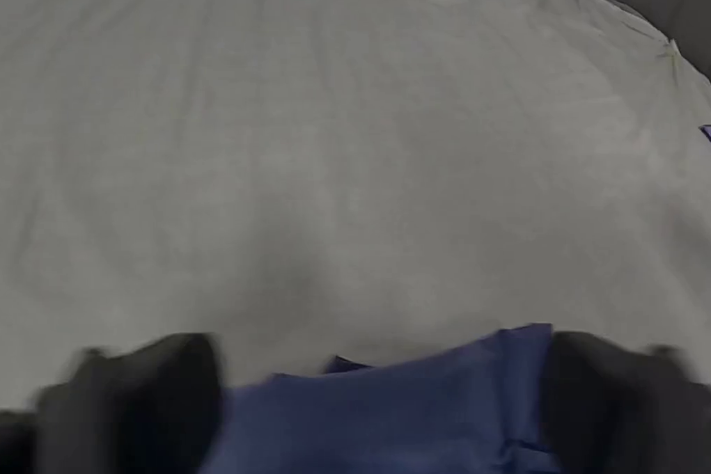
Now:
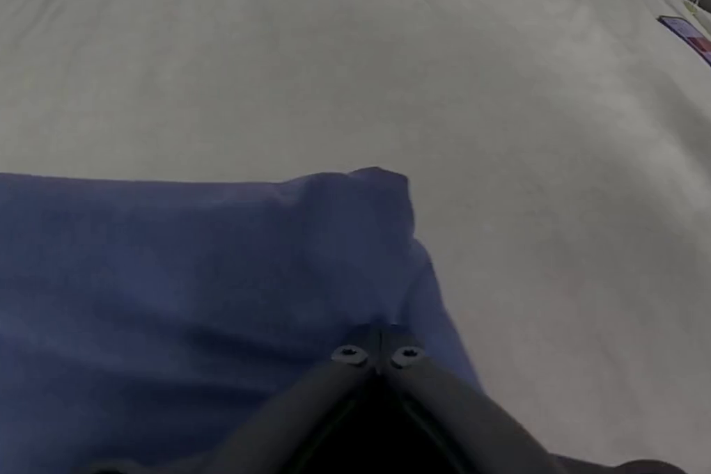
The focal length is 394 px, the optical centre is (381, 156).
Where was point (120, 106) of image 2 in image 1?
[321, 236]
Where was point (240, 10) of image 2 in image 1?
[389, 130]
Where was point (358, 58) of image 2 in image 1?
[490, 197]
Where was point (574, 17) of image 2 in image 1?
[636, 139]
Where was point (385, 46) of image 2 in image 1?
[506, 184]
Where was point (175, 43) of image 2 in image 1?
[346, 167]
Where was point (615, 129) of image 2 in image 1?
[655, 259]
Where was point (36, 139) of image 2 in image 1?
[251, 261]
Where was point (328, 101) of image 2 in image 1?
[476, 242]
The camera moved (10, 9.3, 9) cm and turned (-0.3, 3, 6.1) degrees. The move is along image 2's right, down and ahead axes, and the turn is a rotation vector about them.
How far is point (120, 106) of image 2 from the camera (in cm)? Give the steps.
In image 1: (321, 236)
Lens distortion: too large to triangulate
Estimated depth ≈ 19.9 cm
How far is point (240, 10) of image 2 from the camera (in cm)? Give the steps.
In image 1: (389, 130)
Lens distortion: too large to triangulate
Estimated depth ≈ 29.7 cm
